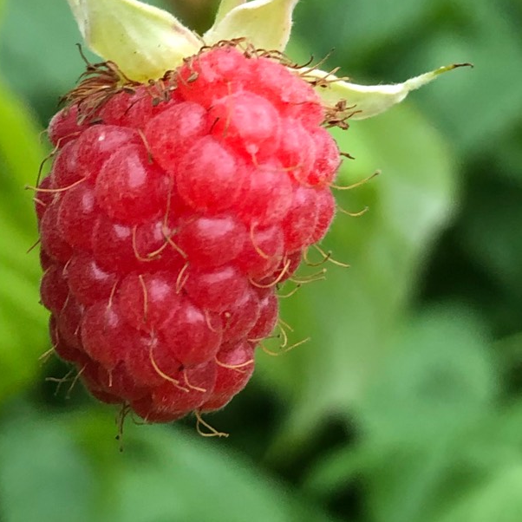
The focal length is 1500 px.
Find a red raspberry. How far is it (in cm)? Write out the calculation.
Location: (181, 225)
Edges: (111, 402), (249, 51)
Apparent size = sqrt((249 - 111)**2 + (402 - 51)**2) = 377 px
Physical size ~ 2.2 cm
Distance from the camera = focal length * physical size / apparent size = 1500 * 2.2 / 377 = 8.8 cm
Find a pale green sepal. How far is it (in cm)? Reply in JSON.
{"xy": [118, 19], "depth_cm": 8.9}
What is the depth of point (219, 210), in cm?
8.6
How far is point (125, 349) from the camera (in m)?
0.087
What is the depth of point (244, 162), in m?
0.087
